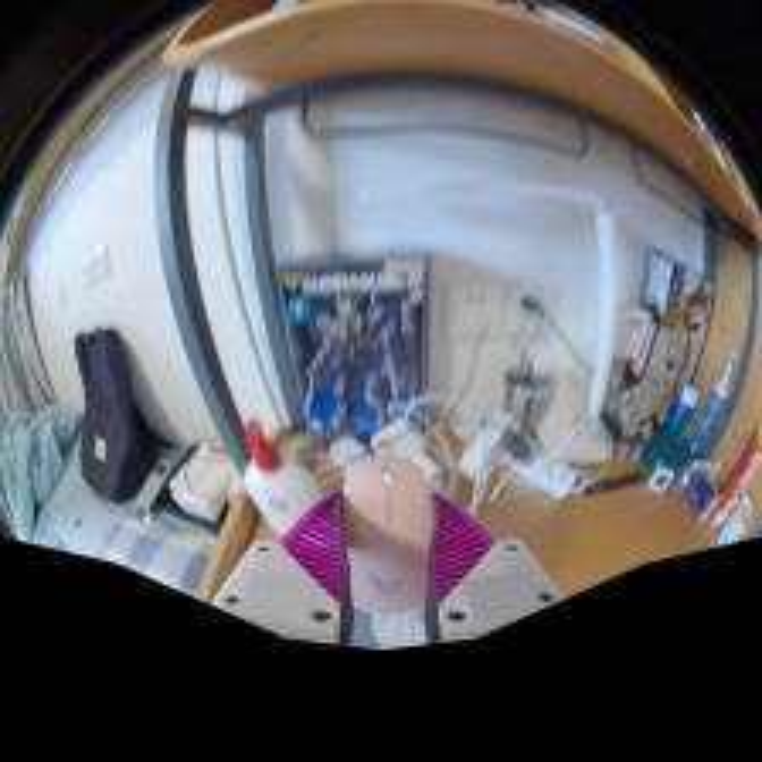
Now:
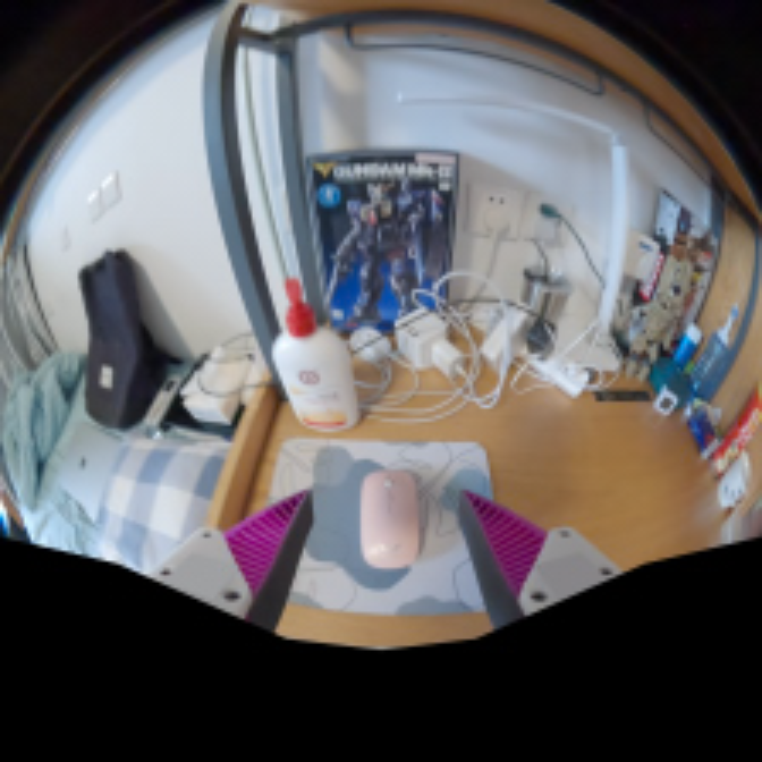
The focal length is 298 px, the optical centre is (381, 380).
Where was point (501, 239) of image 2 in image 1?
[481, 341]
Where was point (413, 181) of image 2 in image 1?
[382, 294]
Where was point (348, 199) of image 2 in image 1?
[318, 314]
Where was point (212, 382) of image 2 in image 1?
[198, 480]
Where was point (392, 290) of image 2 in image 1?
[369, 404]
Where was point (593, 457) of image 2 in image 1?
[577, 557]
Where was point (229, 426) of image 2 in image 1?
[215, 524]
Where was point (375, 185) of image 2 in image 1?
[345, 298]
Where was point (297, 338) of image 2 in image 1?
[264, 471]
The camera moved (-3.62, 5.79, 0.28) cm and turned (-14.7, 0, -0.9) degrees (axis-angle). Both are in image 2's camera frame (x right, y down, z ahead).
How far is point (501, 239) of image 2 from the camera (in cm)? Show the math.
In image 1: (481, 341)
Lens distortion: too large to triangulate
Depth ≈ 42.6 cm
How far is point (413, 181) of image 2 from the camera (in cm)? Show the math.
In image 1: (382, 294)
Lens distortion: too large to triangulate
Depth ≈ 31.5 cm
